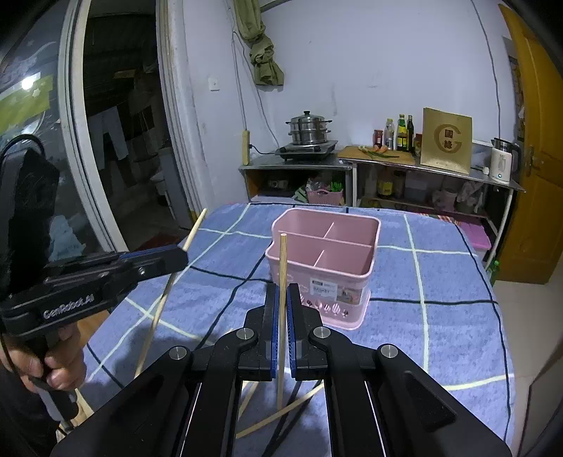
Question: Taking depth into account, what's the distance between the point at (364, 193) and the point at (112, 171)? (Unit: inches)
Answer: Around 130.4 in, point to point.

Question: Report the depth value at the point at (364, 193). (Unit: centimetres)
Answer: Looks like 142.5 cm.

